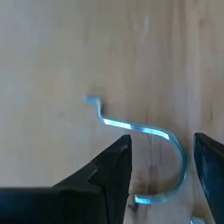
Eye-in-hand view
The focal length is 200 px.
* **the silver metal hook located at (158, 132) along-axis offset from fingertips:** 6 mm
